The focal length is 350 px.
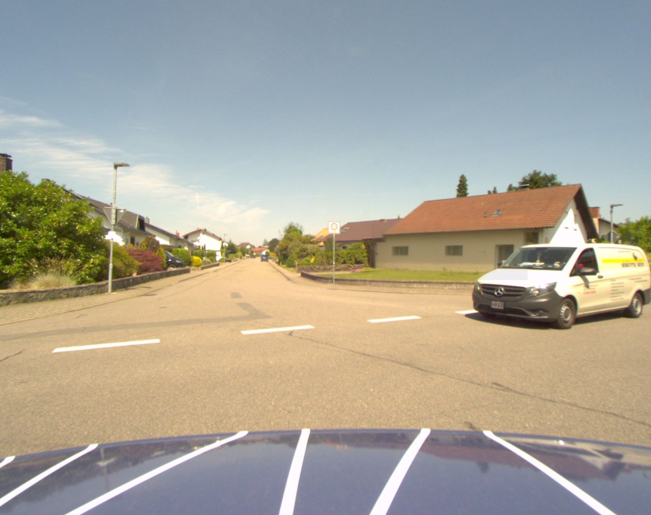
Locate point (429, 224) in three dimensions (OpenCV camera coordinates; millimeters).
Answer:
(9741, -3179, 34265)

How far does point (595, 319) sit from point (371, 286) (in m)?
9.94

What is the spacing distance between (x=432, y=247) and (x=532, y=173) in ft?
99.7

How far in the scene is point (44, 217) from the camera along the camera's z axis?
1379 cm

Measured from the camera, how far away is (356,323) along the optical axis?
8.65 m

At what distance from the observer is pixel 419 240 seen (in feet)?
112

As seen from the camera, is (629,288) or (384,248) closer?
(629,288)

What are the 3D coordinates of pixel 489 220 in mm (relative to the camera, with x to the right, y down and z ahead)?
(13604, -3121, 30433)

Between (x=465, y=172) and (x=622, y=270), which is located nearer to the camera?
(x=622, y=270)

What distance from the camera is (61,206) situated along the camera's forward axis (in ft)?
46.9

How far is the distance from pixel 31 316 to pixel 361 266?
102ft

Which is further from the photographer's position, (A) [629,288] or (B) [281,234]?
(B) [281,234]

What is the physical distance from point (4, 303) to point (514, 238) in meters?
31.4

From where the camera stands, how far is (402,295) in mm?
15155

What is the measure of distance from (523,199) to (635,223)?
89.3 feet

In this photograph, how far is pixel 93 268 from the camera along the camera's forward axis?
14379 mm

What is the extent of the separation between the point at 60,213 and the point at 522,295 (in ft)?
53.5

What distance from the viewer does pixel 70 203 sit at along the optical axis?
47.0ft

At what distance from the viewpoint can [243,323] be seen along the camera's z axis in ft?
26.9

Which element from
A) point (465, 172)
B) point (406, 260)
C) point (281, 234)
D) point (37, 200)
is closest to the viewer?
point (37, 200)

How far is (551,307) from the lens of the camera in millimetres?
7553

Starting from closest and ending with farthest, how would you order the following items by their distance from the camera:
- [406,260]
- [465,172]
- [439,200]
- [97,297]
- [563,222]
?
[97,297] → [563,222] → [406,260] → [439,200] → [465,172]

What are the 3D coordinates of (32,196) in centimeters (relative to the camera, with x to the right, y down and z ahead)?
(-1150, -236, 1323)
